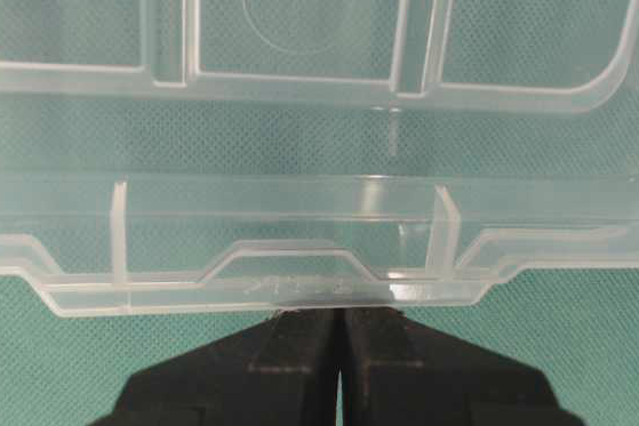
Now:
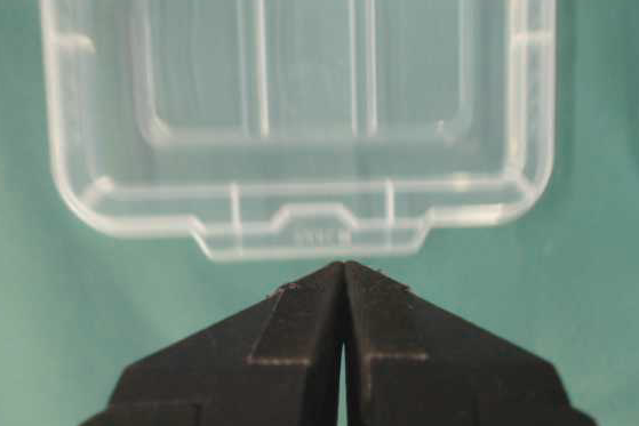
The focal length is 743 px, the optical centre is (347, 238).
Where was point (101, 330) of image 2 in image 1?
out of view
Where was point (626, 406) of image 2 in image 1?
out of view
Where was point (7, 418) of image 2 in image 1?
out of view
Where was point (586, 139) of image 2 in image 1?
out of view
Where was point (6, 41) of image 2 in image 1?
out of view
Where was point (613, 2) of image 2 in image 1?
out of view
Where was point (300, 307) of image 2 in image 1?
on the gripper
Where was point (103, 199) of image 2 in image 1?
out of view
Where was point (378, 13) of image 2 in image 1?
out of view
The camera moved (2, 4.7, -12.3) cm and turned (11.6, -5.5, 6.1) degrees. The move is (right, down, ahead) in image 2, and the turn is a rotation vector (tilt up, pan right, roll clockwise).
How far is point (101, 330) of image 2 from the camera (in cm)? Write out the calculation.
In image 1: out of view, so can't triangulate
Depth ≈ 30.7 cm
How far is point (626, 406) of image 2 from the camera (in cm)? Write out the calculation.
In image 1: out of view, so can't triangulate
Depth ≈ 33.3 cm
